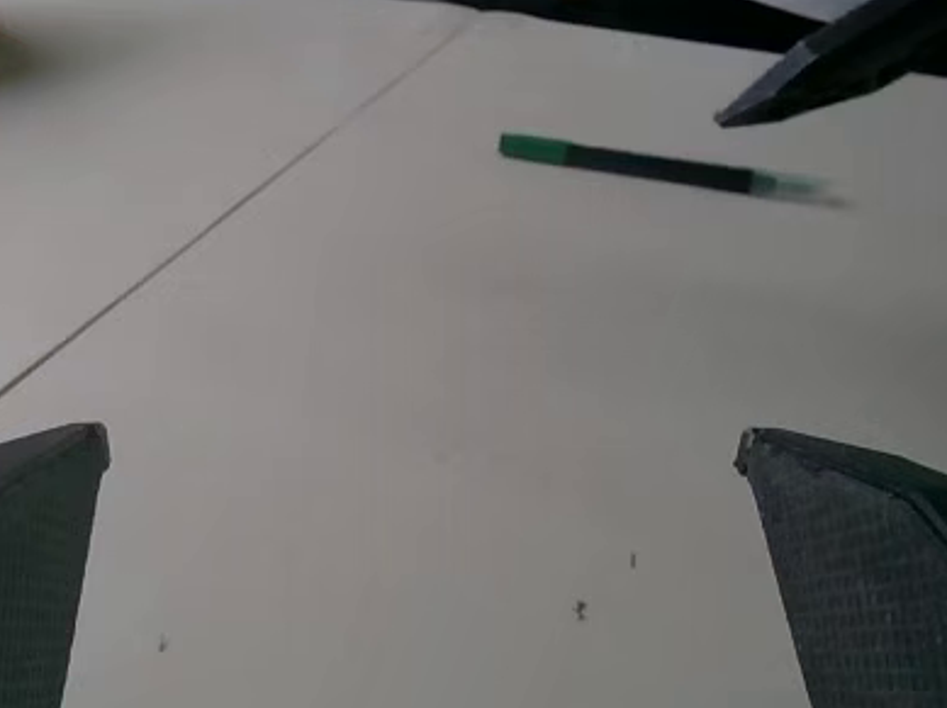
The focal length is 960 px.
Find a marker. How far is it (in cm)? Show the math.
Location: (636, 166)
Edge pixels: (497, 142), (846, 197)
Apparent size = sqrt((846 - 497)**2 + (197 - 142)**2) = 353 px
Real size ~ 14.5 cm
Distance = focal length * real size / apparent size = 960 * 14.5 / 353 = 39.4 cm
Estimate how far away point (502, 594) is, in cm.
22.6
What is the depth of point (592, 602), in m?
0.225
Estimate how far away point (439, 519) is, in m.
0.246
